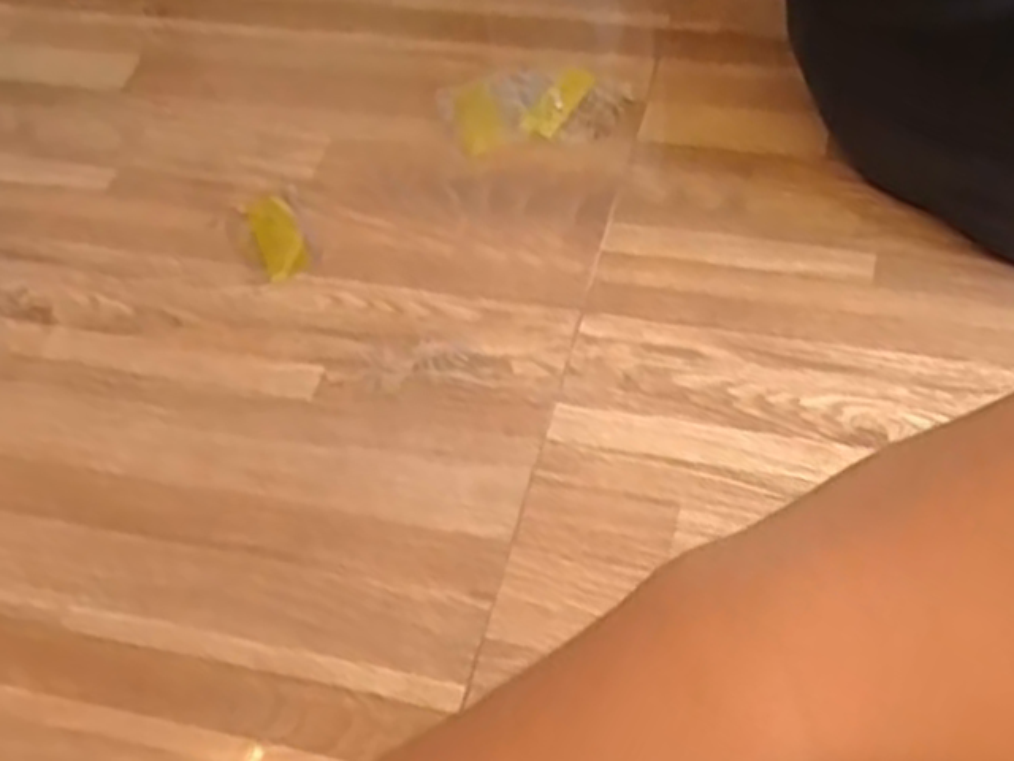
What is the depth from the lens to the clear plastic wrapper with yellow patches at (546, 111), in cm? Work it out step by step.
Edge pixels: (445, 120), (631, 98)
True size across the line of sight ≈ 14.8 cm
Size in the image = sqrt((631 - 445)^2 + (120 - 98)^2) = 187 px
Focal length ≈ 1150 px
Depth = focal length * true size / size in the image = 1150 * 14.8 / 187 = 91.0 cm
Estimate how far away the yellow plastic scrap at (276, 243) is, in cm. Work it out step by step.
Edge pixels: (263, 196), (292, 275)
True size across the line of sight ≈ 6.2 cm
Size in the image = sqrt((292 - 263)^2 + (275 - 196)^2) = 84 px
Depth = focal length * true size / size in the image = 1150 * 6.2 / 84 = 84.9 cm
